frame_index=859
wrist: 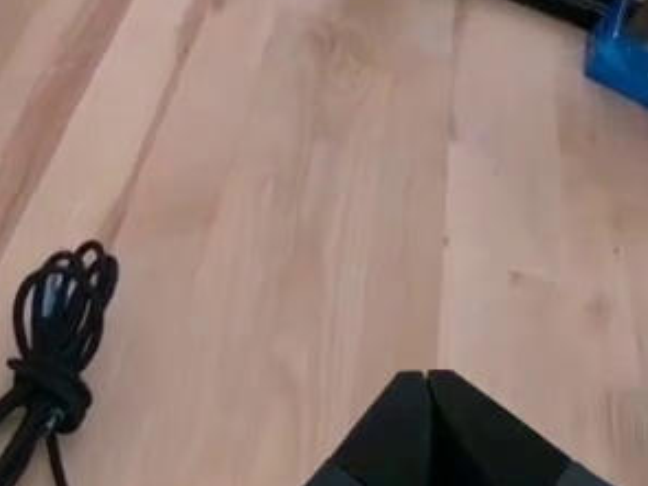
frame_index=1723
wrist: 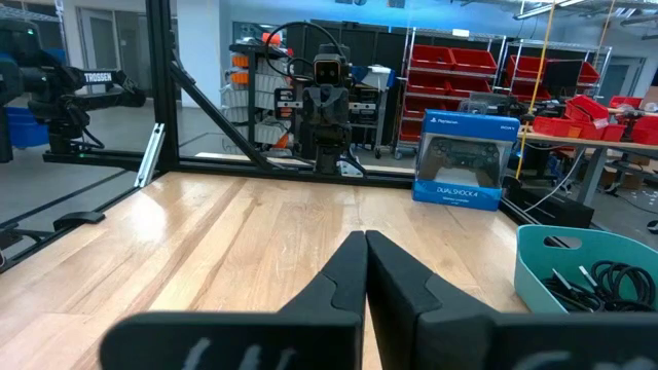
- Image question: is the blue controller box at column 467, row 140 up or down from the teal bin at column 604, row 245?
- Up
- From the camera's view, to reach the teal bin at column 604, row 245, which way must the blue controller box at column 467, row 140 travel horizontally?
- Right
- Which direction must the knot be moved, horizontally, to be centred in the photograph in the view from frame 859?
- Right
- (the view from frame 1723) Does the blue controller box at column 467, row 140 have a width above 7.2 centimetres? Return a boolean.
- True
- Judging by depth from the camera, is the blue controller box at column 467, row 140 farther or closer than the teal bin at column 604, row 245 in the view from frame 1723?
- Farther
